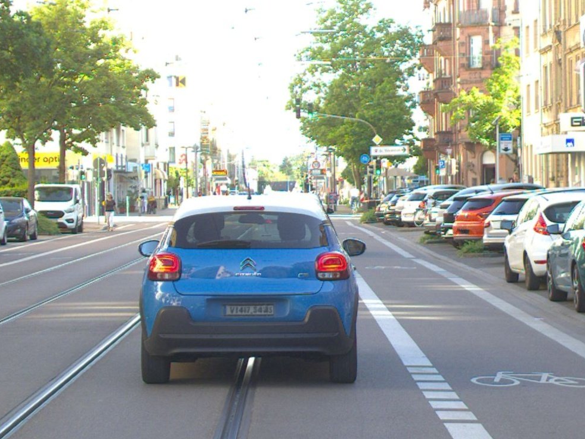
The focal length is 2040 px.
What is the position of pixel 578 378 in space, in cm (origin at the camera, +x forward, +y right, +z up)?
(1689, 237, -131)

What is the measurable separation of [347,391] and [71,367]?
3326 millimetres

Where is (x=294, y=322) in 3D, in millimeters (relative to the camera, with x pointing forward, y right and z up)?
(15098, 18, -759)

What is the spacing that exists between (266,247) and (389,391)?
1.48 metres

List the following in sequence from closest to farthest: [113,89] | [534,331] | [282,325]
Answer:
[282,325]
[534,331]
[113,89]

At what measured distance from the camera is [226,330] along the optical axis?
594 inches

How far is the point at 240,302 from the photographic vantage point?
15165mm

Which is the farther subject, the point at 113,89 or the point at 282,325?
the point at 113,89

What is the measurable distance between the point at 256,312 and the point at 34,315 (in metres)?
11.0

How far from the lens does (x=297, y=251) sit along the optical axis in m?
15.2

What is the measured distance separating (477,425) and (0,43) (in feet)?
117

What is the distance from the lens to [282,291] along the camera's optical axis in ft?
49.7

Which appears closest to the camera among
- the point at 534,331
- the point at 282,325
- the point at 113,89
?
the point at 282,325

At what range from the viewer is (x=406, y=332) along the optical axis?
2197 cm

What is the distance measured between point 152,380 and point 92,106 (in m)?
62.5

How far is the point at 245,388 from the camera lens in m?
15.8

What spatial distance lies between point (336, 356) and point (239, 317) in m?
0.78

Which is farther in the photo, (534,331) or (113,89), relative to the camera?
(113,89)

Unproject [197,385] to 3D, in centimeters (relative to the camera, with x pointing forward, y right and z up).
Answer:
(1599, -74, -129)

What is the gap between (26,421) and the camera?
45.2ft

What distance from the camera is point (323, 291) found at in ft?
49.9

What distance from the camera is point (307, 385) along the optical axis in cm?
1606
